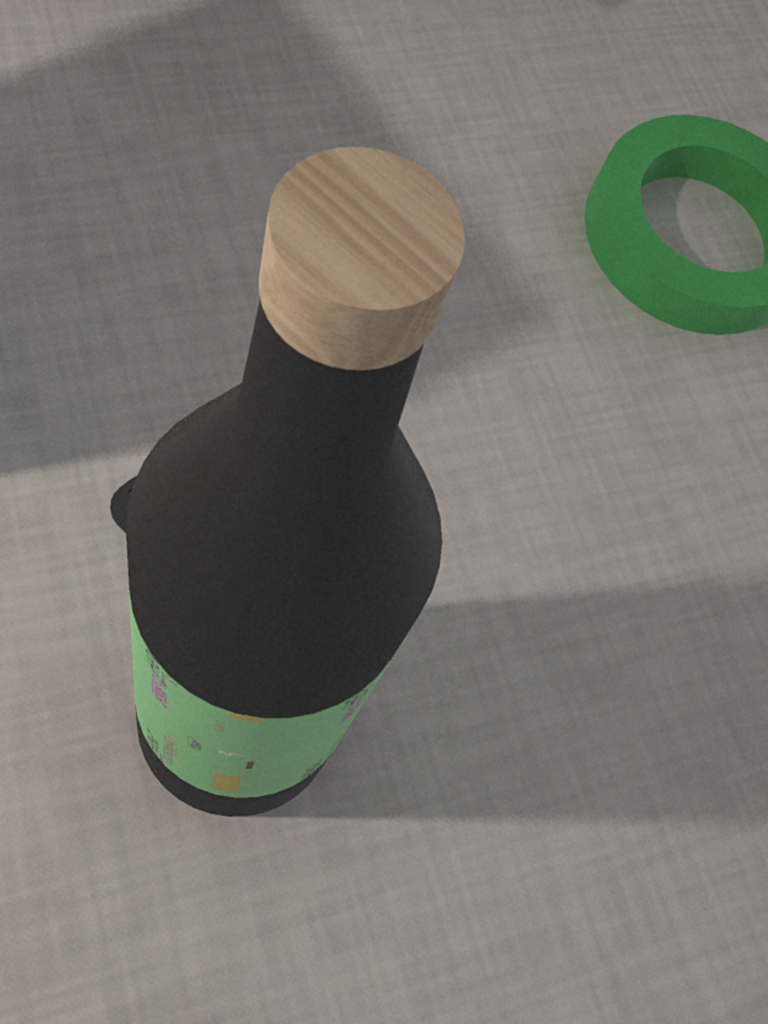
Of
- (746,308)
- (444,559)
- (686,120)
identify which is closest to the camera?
(444,559)

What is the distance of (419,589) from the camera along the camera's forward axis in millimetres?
268

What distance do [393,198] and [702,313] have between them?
0.40 m

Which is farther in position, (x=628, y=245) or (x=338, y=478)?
(x=628, y=245)

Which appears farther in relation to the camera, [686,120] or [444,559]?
[686,120]

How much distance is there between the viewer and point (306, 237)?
17.1 centimetres

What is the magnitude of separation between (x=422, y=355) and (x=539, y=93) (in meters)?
0.18

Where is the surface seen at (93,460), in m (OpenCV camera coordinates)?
(-0.120, -0.021, 0.476)

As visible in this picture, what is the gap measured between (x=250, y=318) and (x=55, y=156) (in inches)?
4.80

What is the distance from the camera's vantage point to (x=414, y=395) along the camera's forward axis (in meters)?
0.52

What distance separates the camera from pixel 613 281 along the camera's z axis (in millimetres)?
560

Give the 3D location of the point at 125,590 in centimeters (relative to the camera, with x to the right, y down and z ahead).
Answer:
(-10.2, 3.1, 45.6)

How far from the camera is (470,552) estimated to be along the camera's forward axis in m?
0.49

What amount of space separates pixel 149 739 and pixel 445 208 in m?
0.26

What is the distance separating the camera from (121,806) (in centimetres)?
42.2

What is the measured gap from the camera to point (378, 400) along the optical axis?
19.6 cm

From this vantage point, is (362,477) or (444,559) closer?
(362,477)

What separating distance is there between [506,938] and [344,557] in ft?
0.81

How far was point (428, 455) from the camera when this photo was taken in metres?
0.51

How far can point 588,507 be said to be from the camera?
509 mm

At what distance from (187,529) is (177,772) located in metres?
0.17

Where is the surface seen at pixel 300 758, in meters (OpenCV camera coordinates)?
(-0.025, 0.075, 0.351)

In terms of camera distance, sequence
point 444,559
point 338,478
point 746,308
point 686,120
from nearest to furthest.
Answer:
point 338,478
point 444,559
point 746,308
point 686,120
